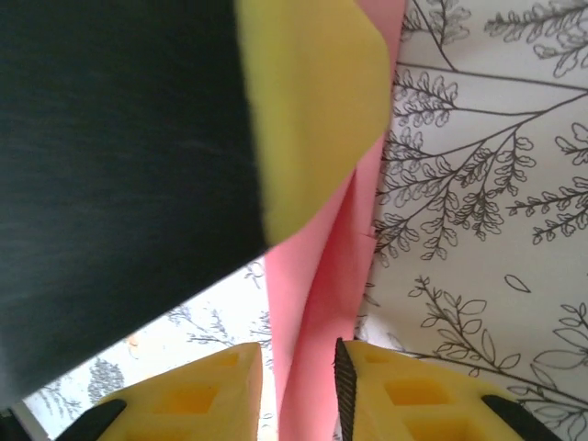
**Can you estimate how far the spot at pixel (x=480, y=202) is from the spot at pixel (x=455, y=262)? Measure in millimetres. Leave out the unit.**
16

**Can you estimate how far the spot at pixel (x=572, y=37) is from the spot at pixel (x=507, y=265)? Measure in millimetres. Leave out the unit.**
49

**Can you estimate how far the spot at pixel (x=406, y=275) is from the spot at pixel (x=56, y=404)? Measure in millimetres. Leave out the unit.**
309

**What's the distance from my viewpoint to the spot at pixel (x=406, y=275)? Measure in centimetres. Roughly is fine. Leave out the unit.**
10

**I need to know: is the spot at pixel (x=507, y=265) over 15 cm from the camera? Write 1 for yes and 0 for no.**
0

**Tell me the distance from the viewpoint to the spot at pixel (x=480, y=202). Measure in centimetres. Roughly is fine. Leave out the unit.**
8

